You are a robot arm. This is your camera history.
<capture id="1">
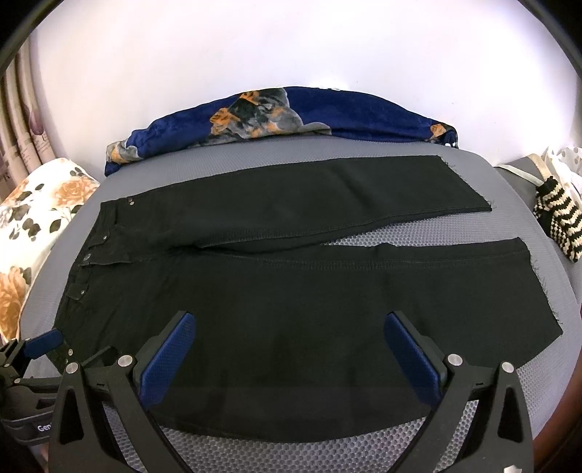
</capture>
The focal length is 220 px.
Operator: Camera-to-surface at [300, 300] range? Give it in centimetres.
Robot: The z-distance from the camera to the surface at [300, 300] is 21.9 cm.
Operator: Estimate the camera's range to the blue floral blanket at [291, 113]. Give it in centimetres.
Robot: The camera's distance to the blue floral blanket at [291, 113] comes out to 44.1 cm.
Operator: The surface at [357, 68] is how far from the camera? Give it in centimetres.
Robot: Seen from the camera, the surface at [357, 68] lies at a depth of 41.4 cm.
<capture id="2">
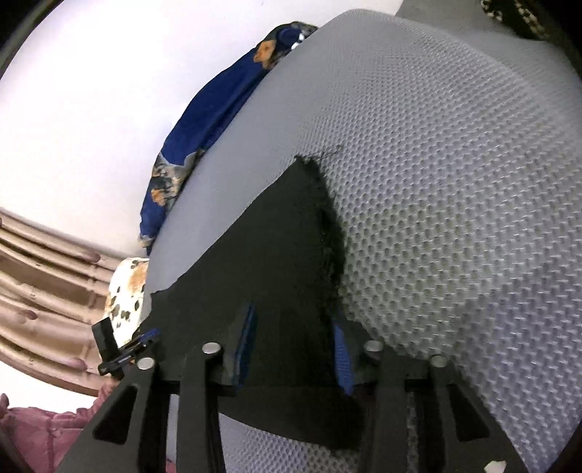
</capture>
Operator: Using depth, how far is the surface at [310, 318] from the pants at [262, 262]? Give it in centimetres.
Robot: From the surface at [310, 318] to the pants at [262, 262] it is 6.7 cm.
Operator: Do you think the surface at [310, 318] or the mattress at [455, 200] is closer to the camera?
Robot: The nearer to the camera, of the surface at [310, 318] and the mattress at [455, 200], is the mattress at [455, 200].
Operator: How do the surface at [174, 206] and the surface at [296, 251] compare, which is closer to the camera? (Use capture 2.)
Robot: Of the surface at [174, 206] and the surface at [296, 251], the shallower in depth is the surface at [296, 251].
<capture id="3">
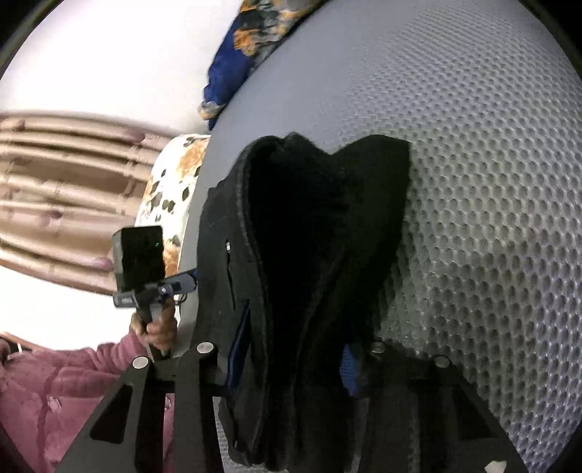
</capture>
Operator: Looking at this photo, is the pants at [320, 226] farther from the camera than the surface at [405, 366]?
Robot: Yes.
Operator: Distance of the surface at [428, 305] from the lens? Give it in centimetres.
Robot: The image puts the surface at [428, 305] at a depth of 7.6 cm.
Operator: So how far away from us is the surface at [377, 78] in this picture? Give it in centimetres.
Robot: The image puts the surface at [377, 78] at a depth of 11.5 cm.
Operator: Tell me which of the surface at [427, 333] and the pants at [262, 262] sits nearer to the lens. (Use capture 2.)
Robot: Of the surface at [427, 333] and the pants at [262, 262], the one in front from the camera's view is the surface at [427, 333].
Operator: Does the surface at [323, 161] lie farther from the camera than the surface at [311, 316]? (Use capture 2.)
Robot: Yes.
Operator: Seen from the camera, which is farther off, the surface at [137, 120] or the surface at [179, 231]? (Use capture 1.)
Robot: Ranking the surface at [137, 120] and the surface at [179, 231] by depth, the farther comes out as the surface at [137, 120].
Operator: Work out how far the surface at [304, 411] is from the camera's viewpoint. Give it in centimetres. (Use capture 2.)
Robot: The estimated depth of the surface at [304, 411] from the camera is 11.0 cm.
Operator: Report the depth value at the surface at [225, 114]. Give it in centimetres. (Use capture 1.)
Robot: The surface at [225, 114] lies at roughly 45.4 cm from the camera.
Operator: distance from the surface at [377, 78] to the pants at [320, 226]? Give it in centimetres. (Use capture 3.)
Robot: The surface at [377, 78] and the pants at [320, 226] are 11.9 cm apart.
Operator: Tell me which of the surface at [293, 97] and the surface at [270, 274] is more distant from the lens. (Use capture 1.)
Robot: Out of the surface at [293, 97] and the surface at [270, 274], the one further from the camera is the surface at [293, 97].
